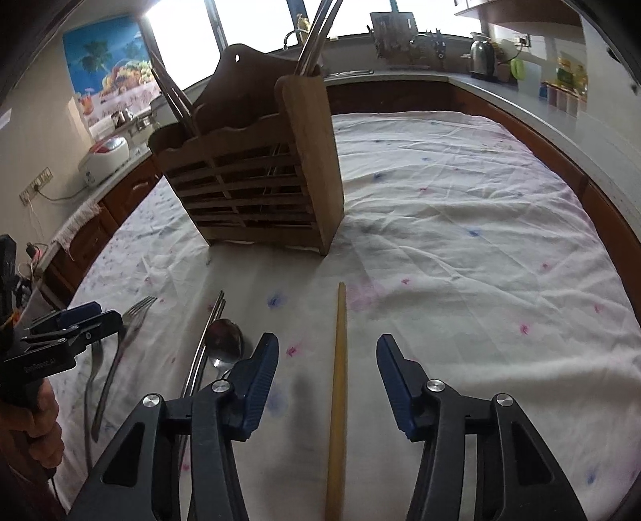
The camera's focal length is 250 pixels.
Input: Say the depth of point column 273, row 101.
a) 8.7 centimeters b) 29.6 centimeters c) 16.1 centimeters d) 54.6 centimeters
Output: c) 16.1 centimeters
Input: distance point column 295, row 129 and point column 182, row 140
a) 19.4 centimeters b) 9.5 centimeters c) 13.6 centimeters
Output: c) 13.6 centimeters
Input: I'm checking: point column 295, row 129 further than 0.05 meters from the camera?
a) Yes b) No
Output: a) Yes
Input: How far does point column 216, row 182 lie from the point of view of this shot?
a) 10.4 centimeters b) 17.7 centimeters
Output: b) 17.7 centimeters
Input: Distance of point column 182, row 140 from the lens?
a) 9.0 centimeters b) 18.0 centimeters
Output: b) 18.0 centimeters
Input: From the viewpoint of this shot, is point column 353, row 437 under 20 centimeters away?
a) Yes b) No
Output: a) Yes
